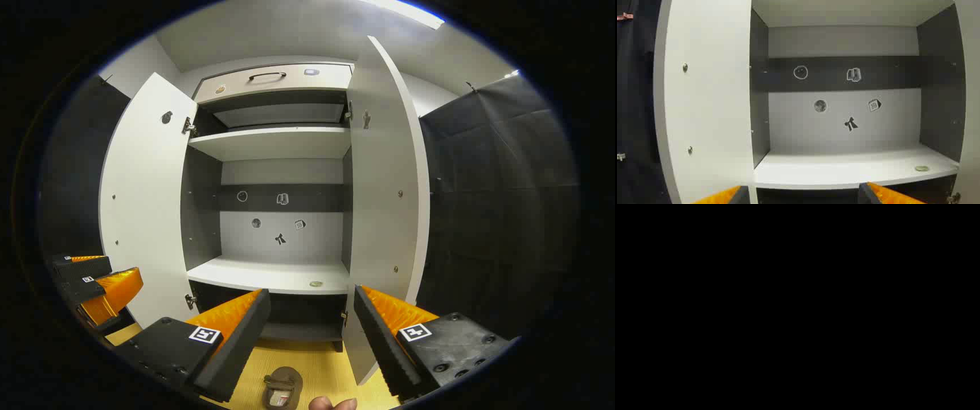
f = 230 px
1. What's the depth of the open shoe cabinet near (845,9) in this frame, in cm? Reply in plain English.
The camera is separated from the open shoe cabinet near (845,9) by 53.0 centimetres.
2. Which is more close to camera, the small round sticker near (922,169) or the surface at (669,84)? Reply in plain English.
Between the small round sticker near (922,169) and the surface at (669,84), the one that comes first in depth is the surface at (669,84).
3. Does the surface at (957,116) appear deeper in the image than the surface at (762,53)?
no
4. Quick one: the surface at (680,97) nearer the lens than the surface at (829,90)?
yes
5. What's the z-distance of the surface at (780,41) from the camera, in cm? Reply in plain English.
Looking through the camera, the surface at (780,41) is about 70.5 centimetres away.
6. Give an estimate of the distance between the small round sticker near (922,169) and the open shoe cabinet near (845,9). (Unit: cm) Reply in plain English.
The straight-line distance between the small round sticker near (922,169) and the open shoe cabinet near (845,9) is 48.8 centimetres.
